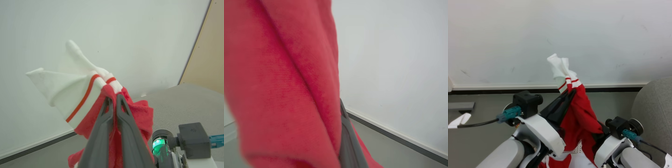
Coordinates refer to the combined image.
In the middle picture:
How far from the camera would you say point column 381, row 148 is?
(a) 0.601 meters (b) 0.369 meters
a
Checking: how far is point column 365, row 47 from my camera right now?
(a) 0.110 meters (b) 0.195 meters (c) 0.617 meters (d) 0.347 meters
c
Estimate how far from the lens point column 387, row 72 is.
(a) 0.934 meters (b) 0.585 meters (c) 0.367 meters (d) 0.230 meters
b
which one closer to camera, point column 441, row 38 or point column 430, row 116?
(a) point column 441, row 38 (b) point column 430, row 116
a
